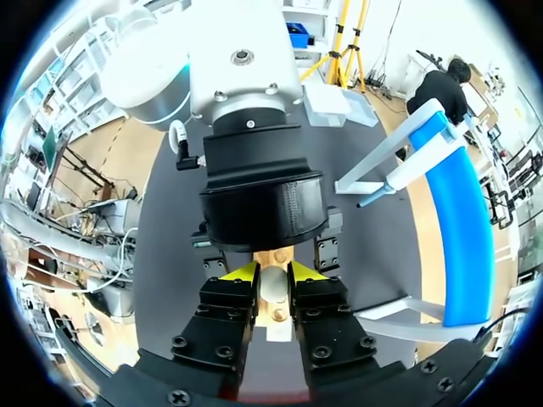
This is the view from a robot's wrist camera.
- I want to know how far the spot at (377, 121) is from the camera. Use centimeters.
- Its depth is about 43 centimeters.
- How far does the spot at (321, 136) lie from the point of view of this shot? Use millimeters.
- It's 444 millimeters away.
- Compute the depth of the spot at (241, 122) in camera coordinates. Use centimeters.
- I'd estimate 11 centimeters.
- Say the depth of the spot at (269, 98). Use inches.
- The spot at (269, 98) sits about 4 inches away.
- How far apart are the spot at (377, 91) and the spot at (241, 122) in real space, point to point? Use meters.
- I'd say 2.58 meters.
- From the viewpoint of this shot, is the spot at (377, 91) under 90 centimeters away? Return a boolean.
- False
